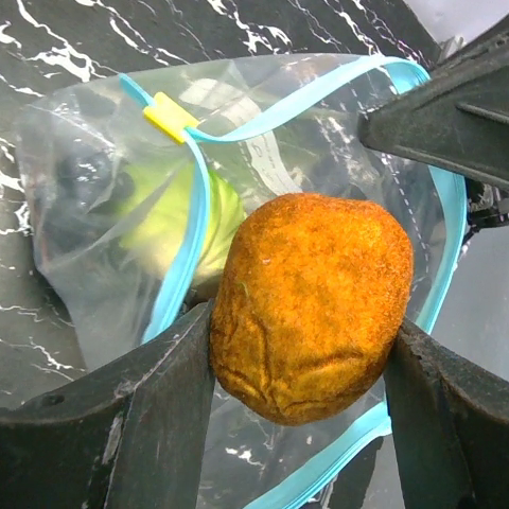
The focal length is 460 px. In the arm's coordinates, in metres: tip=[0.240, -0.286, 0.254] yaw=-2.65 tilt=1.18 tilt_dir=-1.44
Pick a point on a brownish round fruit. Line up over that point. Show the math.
Brownish round fruit: pixel (318, 270)
Where the gripper would land: (91, 326)
Error right in the picture ≈ -0.022 m, after correcting for the viewing angle (in raw pixels, the point is right of the landing spot)
Error up in the picture ≈ 0.010 m
Picture right, in the arm's axes = (cos(yaw), sin(yaw)) = (cos(-2.65), sin(-2.65)) = (-0.882, -0.472)
Picture up, in the arm's axes = (-sin(yaw), cos(yaw)) = (0.472, -0.882)
Move = error right × picture right + error up × picture up = -0.022 × (-0.882, -0.472) + 0.010 × (0.472, -0.882) = (0.024, 0.002) m
Goal = tip + move = (0.240, -0.286) + (0.024, 0.002) = (0.264, -0.284) m
Distance to move = √(0.024² + 0.002²) = 0.024 m
Lined up before the move (within 0.02 m)? 0.024 ≥ 0.02, so no
